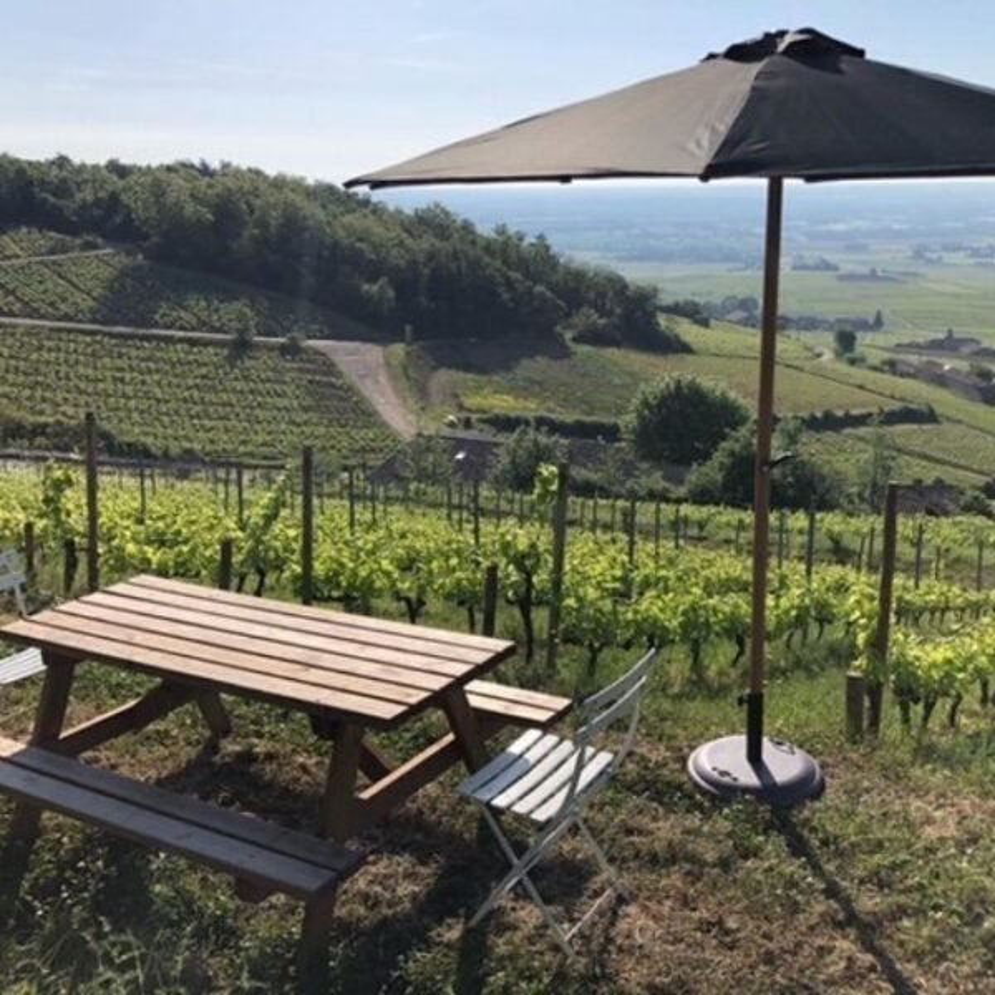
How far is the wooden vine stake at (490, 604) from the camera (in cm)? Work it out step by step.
Opposite edges: (492, 564), (488, 636)
True size ~ 37.3 cm
Apparent size = sqrt((492 - 488)**2 + (636 - 564)**2) = 72 px
Focal length ~ 1110 px
Depth = focal length * true size / apparent size = 1110 * 37.3 / 72 = 575.0 cm
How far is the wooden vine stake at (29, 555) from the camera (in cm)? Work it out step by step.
Opposite edges: (30, 521), (30, 581)
True size ~ 38.6 cm
Apparent size = 581 - 521 = 60 px
Depth = focal length * true size / apparent size = 1110 * 38.6 / 60 = 714.1 cm
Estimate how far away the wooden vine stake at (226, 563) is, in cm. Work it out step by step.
Opposite edges: (227, 536), (224, 590)
True size ~ 29.5 cm
Apparent size = sqrt((227 - 224)**2 + (590 - 536)**2) = 54 px
Depth = focal length * true size / apparent size = 1110 * 29.5 / 54 = 606.4 cm
